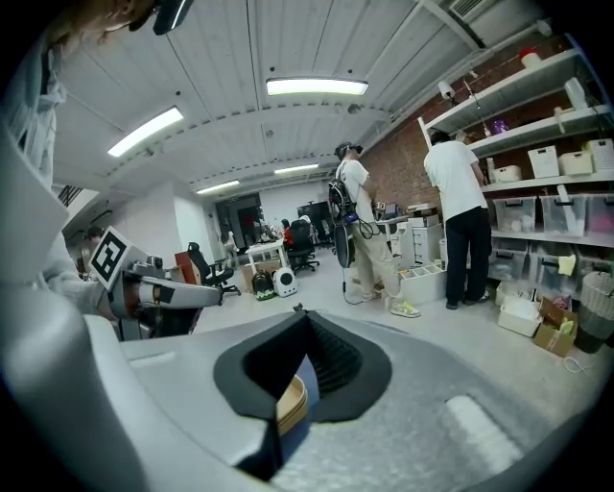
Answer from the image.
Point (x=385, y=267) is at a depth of 1.2 m.
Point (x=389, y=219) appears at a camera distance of 2.5 m.
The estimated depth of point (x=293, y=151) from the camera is 3.3 m.
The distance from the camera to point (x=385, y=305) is 1.3 m.
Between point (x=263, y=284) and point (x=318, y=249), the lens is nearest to point (x=263, y=284).
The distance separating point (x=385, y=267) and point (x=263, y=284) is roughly 1.6 m.
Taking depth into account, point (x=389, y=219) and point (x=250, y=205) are 4.3 m apart.
